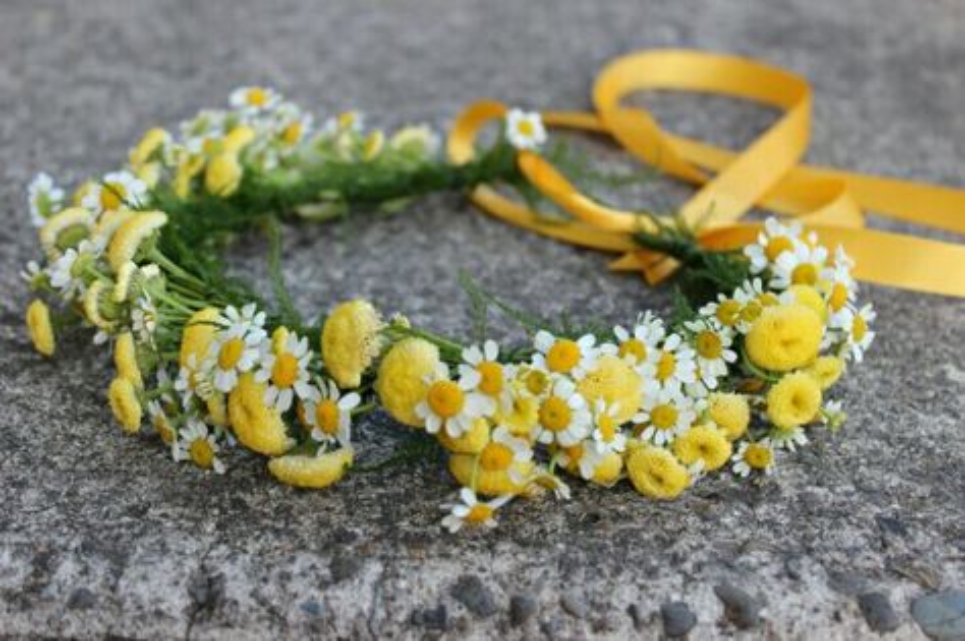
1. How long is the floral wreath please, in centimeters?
about 19.2 cm
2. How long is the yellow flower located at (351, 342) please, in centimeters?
about 2.0 cm
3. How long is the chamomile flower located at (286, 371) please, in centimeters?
about 1.8 cm
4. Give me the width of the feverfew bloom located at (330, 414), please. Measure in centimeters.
about 1.4 cm
